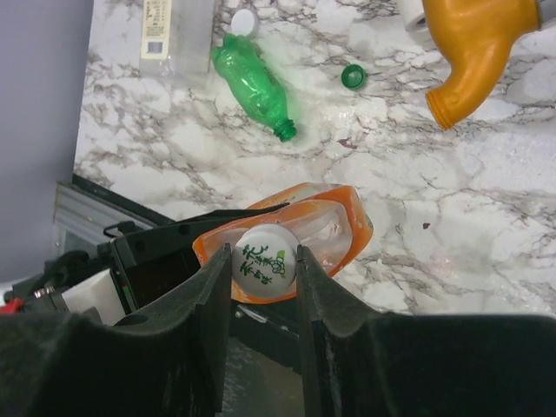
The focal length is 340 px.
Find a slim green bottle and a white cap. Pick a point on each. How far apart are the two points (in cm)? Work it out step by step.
Slim green bottle: pixel (259, 93), depth ≈ 44.6 cm
White cap: pixel (263, 255), depth ≈ 14.4 cm
Difference across the image ≈ 17.4 cm
Depth difference = 44.6 − 14.4 = 30.2 cm
Total distance = √(difference across the image² + depth difference²) = √(17.4² + 30.2²) = 34.9 cm
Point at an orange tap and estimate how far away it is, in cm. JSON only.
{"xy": [475, 32], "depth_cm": 13.5}
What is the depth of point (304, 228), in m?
0.197
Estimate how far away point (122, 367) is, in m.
0.045
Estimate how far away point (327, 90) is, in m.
0.460
